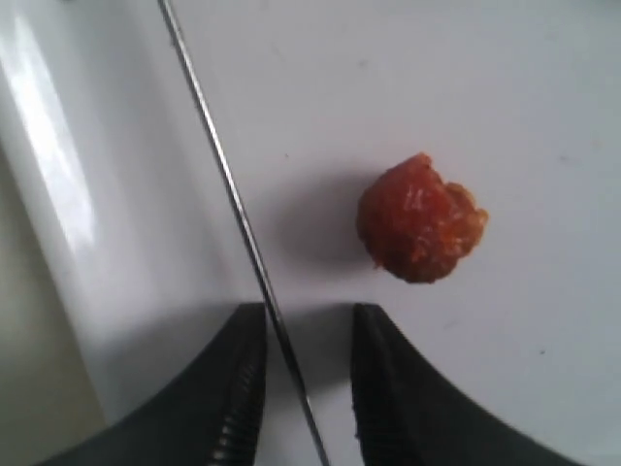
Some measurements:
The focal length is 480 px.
i need the depth for the spot at 199,50
Report lengths in millimeters. Reply in plain English.
Maybe 107 mm.

What is the direct line distance between the spot at 98,291 and the spot at 410,176 (millimeters)? Reply in plain English.
They're about 80 mm apart.

Tell me the distance from the viewpoint to the spot at 549,364. Report lengths in millimeters. Reply in plain English.
I'd estimate 123 mm.

The spot at 334,417 vs the spot at 410,176: is the first one farther from the camera? Write 1 for yes and 0 for no.
1

The spot at 586,418 is how far from the camera (millimeters)? Reply in plain English.
It's 127 mm away.

